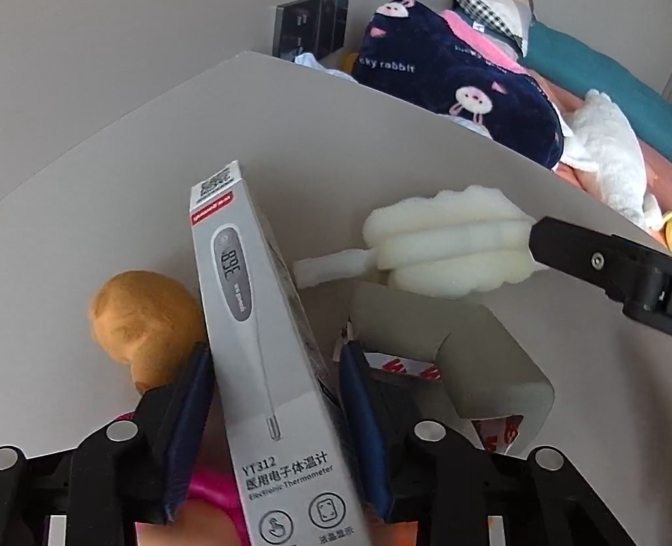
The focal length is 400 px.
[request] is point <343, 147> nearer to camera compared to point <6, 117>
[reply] no
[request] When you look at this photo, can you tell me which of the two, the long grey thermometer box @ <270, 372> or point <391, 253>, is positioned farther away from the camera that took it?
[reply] Point <391, 253> is farther.
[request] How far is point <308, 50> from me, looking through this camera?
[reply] Looks like 0.419 metres.
